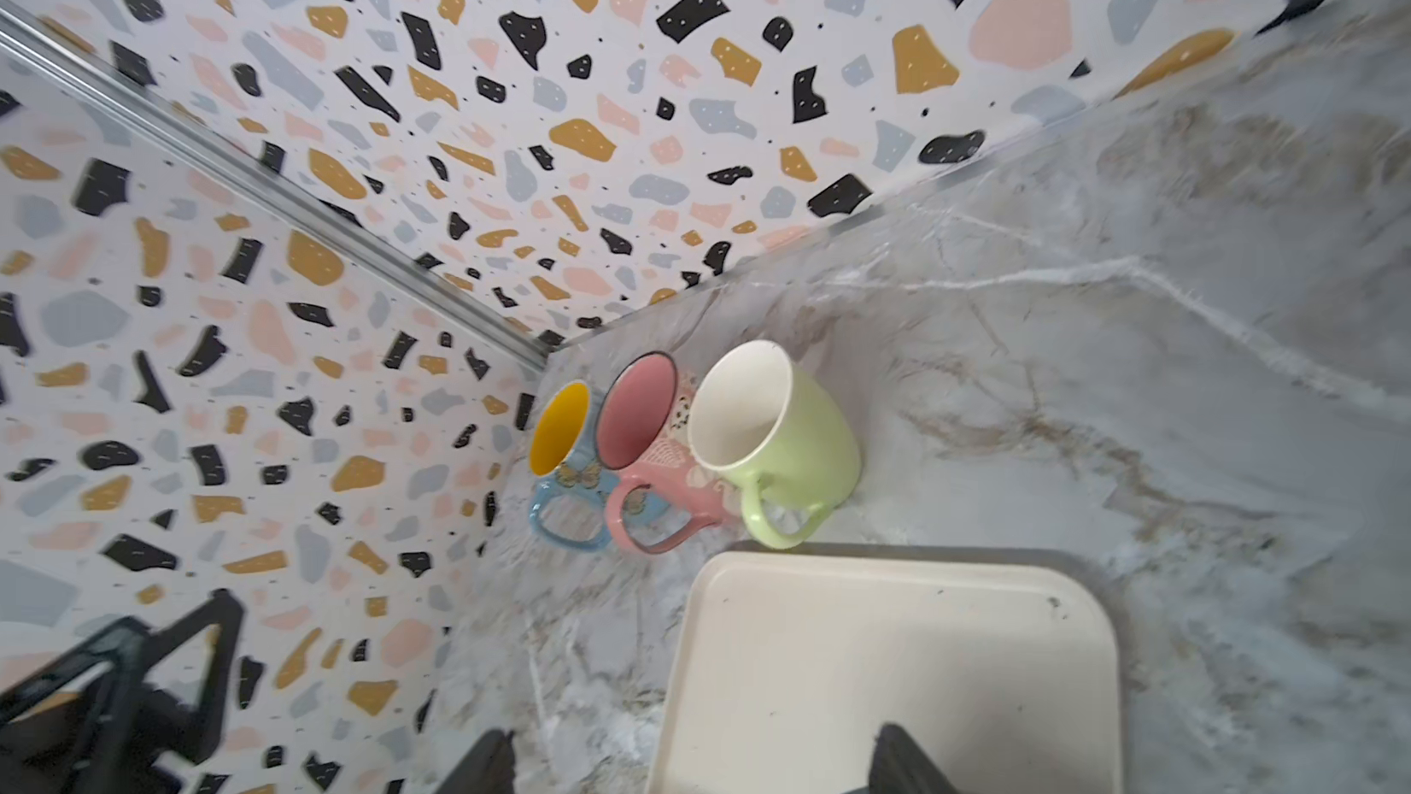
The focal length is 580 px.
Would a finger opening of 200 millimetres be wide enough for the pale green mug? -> yep
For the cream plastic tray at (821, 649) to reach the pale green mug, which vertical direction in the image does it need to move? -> up
